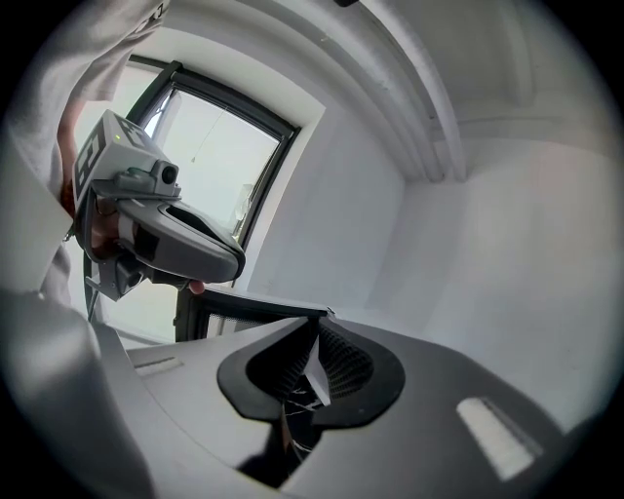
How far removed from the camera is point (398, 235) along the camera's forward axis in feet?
3.821

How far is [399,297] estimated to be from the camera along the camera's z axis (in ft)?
3.291

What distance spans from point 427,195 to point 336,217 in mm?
897

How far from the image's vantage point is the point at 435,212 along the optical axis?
942 millimetres

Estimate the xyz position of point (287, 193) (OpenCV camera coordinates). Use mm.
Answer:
(-115, -226, 618)

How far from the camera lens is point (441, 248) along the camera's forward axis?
85.2cm

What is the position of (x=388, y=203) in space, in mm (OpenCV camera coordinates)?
(608, -340, 1092)

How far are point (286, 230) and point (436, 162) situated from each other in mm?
1182

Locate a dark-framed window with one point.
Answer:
(214, 145)

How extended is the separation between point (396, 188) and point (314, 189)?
2.825ft

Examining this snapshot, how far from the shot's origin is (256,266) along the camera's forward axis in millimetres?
614

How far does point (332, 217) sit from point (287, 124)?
70.0cm

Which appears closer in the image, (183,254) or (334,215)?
(183,254)

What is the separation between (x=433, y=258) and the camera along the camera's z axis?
34.66 inches

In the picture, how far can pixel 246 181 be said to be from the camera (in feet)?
3.120

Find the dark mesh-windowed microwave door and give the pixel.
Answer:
[227, 319]

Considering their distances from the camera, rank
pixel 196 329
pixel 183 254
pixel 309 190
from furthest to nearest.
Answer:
pixel 309 190 > pixel 196 329 > pixel 183 254

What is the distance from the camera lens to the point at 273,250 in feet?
2.105

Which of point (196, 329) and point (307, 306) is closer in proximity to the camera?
point (196, 329)
